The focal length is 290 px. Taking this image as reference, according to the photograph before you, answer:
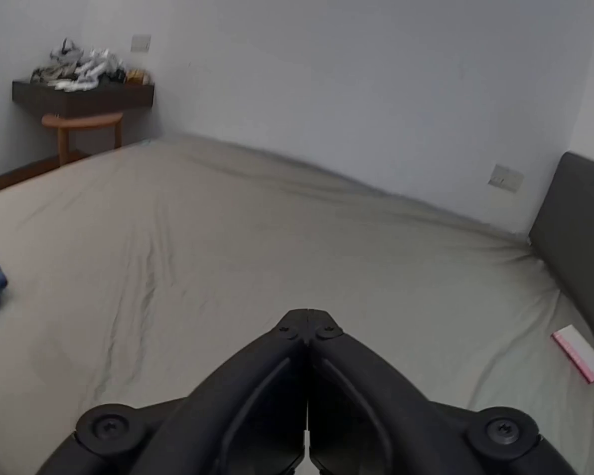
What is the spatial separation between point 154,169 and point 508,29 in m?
1.655

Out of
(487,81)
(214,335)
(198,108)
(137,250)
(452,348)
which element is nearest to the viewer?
(214,335)

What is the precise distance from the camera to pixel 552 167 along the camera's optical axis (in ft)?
3.294

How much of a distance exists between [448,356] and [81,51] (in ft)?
7.976

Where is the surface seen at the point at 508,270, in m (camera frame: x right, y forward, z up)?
(0.785, 0.877, -0.153)

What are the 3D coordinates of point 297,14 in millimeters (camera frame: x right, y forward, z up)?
(-11, 1043, 1023)

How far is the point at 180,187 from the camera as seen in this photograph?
3.048 feet

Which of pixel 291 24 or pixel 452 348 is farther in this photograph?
pixel 291 24

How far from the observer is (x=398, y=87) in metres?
1.086

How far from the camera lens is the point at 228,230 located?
2.562 ft

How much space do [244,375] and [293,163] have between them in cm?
132.6

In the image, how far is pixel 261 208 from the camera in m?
0.926

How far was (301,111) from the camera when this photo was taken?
4.149ft

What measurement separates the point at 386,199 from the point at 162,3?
5.528ft

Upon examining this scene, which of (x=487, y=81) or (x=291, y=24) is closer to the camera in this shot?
(x=487, y=81)

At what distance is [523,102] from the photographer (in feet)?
3.034

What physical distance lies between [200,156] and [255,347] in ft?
4.141

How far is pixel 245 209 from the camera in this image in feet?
2.945

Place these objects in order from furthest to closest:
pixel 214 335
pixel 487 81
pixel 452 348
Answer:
pixel 487 81 → pixel 452 348 → pixel 214 335

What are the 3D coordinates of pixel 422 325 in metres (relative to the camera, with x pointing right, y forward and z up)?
(0.284, 0.604, -0.211)

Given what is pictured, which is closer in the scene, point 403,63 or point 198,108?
point 403,63

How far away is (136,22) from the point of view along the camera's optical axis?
1245 millimetres

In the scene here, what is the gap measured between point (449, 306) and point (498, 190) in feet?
2.807
